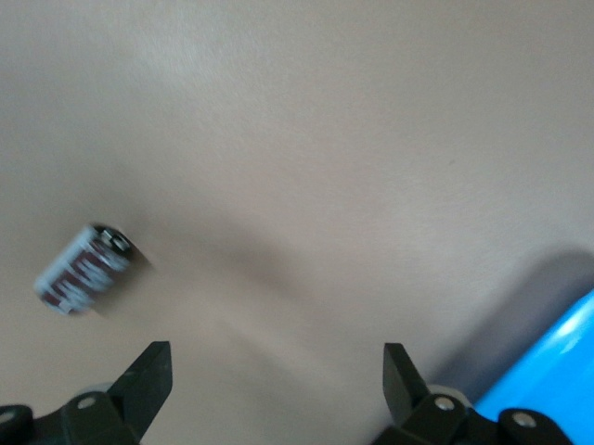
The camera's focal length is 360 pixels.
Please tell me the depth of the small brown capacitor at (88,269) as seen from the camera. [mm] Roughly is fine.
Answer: 193
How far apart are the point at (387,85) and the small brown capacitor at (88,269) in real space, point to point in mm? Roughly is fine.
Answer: 197
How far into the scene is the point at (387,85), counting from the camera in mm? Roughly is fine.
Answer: 210
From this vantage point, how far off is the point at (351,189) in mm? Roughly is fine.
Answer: 218
